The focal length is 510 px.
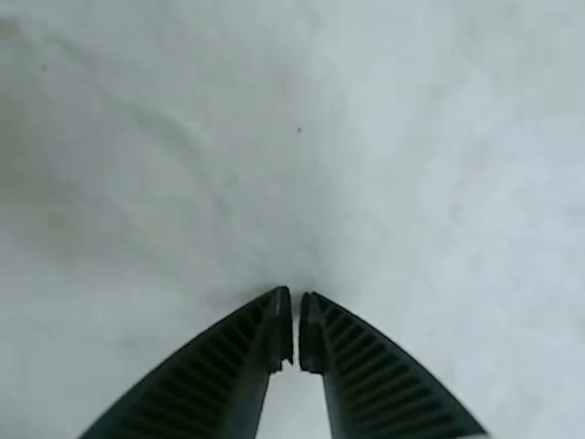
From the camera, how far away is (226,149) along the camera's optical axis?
0.12m

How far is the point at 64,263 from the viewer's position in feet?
0.43

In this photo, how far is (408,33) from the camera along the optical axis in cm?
11.2

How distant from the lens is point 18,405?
15.2 cm

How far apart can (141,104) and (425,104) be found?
6.4 centimetres

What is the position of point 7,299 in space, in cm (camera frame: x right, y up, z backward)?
(-7.3, -2.1, -13.7)

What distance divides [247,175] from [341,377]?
5.3 cm

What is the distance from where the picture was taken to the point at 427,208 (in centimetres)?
13.1

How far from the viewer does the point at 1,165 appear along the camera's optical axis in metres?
0.12

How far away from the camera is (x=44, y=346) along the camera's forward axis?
144 millimetres

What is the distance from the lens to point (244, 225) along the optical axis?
0.13 metres

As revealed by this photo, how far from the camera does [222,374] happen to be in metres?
0.10

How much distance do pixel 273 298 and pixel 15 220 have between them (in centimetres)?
6.4

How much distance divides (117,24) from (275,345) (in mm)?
75

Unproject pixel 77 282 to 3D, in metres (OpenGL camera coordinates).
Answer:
(-0.055, -0.016, -0.135)

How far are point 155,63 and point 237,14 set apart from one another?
0.02 metres

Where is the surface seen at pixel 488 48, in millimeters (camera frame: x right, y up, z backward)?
(43, 38, -114)

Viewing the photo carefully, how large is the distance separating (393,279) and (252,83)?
0.06 meters
